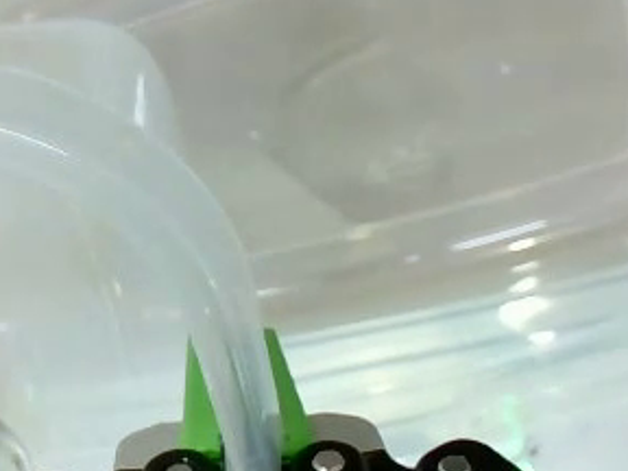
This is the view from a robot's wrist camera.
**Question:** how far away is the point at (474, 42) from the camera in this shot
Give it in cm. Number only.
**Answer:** 31.6

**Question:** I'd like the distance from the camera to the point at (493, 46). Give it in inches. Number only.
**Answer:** 12.5

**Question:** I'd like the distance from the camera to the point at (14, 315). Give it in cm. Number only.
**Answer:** 34.1

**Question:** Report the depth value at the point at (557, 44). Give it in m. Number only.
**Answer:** 0.319

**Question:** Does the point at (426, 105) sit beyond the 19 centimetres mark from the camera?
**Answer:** Yes

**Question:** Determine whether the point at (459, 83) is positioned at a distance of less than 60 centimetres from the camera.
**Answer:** Yes

